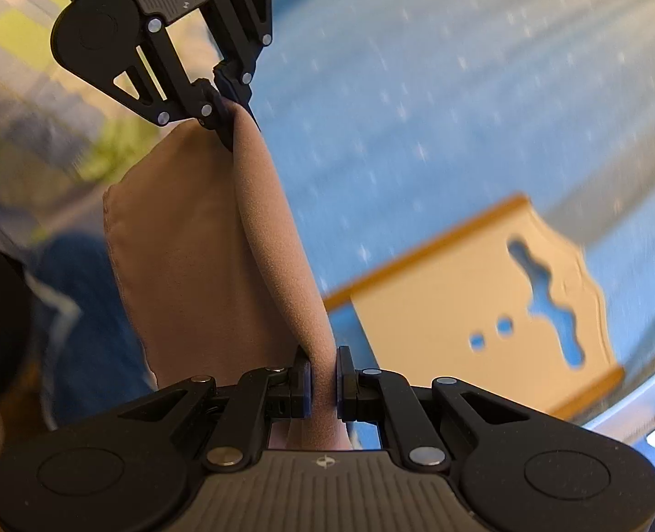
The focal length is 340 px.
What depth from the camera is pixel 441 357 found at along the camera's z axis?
1.659 ft

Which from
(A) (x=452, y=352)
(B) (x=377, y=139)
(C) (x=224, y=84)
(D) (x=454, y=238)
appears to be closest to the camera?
(C) (x=224, y=84)

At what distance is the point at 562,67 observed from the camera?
1.659 ft

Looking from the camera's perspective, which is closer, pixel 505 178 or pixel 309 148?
pixel 505 178

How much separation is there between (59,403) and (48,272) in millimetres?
122

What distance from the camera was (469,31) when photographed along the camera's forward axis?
1.854 ft

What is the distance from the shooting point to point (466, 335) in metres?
0.50

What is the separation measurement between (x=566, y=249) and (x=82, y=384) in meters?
0.67

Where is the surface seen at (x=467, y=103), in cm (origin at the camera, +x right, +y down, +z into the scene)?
(27.3, -32.3, 57.8)

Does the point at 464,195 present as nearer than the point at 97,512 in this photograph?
No

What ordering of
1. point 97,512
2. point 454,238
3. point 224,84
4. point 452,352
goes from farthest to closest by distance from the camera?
point 454,238, point 452,352, point 224,84, point 97,512

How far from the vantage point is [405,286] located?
0.57 metres

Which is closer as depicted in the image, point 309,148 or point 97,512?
point 97,512

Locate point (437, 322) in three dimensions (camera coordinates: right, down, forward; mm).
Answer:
(179, 90, 527)

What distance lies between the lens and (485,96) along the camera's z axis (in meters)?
0.56

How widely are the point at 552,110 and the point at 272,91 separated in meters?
0.60

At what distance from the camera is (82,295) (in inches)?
9.84

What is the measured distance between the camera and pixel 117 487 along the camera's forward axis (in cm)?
4.0

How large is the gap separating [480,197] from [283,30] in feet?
2.06

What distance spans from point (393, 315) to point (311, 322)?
0.46 meters

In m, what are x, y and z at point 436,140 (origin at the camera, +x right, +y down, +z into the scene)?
(0.208, -0.243, 0.601)

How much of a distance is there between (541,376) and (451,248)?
0.867 ft

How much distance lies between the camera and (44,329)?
212 mm
